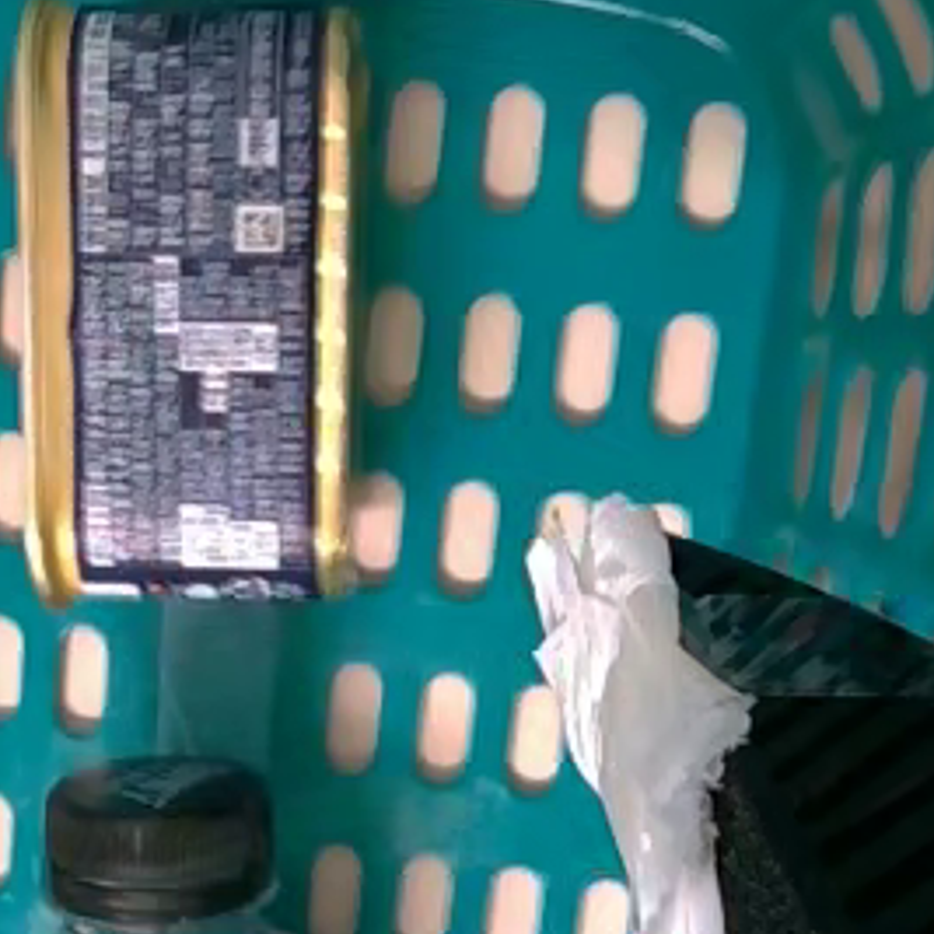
Is the can at pixel column 187, row 138 small enough across to fit a 6.6 cm opening? Answer yes or no.
=> yes
Okay, and how long is the can at pixel column 187, row 138? [centimetres] Answer in a sentence.
=> The maximum extent of the can at pixel column 187, row 138 is roughly 8.8 cm.
